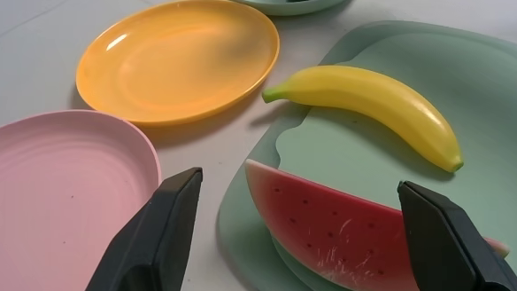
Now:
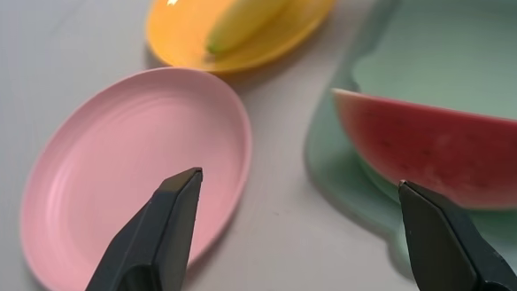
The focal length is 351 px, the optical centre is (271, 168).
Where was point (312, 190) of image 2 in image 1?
[219, 259]
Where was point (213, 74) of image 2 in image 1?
[135, 124]
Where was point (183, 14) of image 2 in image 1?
[120, 62]
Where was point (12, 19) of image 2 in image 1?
out of view
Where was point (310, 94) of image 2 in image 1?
[232, 160]
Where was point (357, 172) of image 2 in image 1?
[267, 245]
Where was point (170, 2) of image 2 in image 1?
[108, 48]
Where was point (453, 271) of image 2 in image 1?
on the gripper
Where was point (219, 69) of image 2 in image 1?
[144, 122]
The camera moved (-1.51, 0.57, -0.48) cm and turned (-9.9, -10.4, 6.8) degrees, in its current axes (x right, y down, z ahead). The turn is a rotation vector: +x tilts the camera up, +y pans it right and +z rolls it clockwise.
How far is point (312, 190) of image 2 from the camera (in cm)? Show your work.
In image 1: (219, 259)
Lens distortion: small
Without the rotation = (219, 259) rotated by (9.9, 10.4, -6.8) degrees = (291, 198)
Shift in x = 291 - 312 = -21 px
Pixels from centre = 291 - 271 = 20 px
Depth = (focal length · move right - pixels from centre · move ahead) / shift = (351 · (-1.51) - 20 · (-0.48)) / (-21) = (-530.01 - (-9.6)) / (-21) = -520.41 / (-21) = 24.8 cm
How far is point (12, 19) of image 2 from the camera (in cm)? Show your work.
In image 1: out of view, so can't triangulate
Estimated depth ≈ 51.9 cm
